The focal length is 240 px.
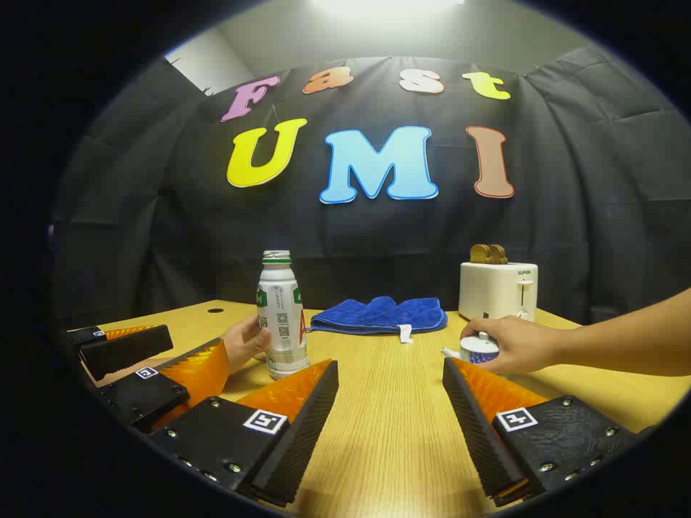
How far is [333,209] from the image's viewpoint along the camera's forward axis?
67.6 centimetres

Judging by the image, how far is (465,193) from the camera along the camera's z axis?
605mm

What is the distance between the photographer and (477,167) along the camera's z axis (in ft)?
1.959

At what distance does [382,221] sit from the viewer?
2.127 ft

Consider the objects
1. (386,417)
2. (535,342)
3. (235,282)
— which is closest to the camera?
(535,342)

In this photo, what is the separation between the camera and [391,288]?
2.155 feet

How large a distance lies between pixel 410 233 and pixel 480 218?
23.1 centimetres

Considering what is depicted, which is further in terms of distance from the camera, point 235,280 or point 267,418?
point 235,280

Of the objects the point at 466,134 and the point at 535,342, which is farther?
the point at 466,134

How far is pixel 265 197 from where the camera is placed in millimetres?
721

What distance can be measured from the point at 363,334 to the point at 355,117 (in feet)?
2.641

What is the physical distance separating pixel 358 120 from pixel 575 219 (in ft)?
2.753

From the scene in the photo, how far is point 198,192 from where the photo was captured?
0.737m

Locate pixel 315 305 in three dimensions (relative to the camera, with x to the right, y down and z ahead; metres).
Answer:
(-0.099, 0.168, 0.719)

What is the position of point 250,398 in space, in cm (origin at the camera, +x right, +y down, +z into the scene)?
(-5.4, 8.0, 9.1)

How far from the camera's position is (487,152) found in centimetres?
58.9

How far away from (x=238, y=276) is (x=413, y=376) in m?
0.675

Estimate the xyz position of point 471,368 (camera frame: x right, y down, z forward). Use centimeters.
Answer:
(7.5, 7.8, 11.1)

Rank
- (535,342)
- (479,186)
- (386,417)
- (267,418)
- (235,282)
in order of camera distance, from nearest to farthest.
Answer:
(267,418), (535,342), (386,417), (479,186), (235,282)

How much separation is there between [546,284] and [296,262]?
81.4cm

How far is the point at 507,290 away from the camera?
14.34 inches

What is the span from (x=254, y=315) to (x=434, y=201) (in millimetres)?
580

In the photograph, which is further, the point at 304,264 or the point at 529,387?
the point at 304,264
